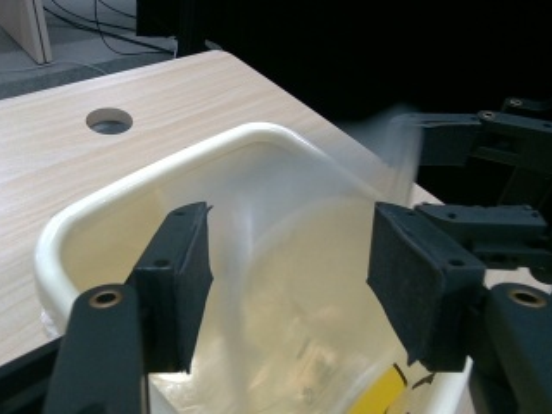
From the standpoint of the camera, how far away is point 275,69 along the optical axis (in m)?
1.164

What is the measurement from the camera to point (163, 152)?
0.406 meters

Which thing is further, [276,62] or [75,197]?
[276,62]

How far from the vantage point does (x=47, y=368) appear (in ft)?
0.207

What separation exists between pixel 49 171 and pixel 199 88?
0.230 meters

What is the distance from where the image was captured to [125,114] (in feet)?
1.418

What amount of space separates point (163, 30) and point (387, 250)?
1.764 meters

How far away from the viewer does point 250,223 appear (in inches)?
9.75

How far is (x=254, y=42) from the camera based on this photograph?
1186 mm

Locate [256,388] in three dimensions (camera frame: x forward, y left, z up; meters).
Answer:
(0.257, 0.014, -0.125)

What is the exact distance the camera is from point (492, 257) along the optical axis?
0.133 meters

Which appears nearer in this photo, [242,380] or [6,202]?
[242,380]

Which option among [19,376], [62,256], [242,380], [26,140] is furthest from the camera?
[26,140]

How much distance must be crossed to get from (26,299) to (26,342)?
3.4cm

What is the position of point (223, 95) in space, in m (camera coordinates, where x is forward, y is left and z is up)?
(0.509, 0.072, 0.152)

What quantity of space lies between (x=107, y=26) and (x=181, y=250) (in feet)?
6.909

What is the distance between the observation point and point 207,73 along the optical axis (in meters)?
0.537
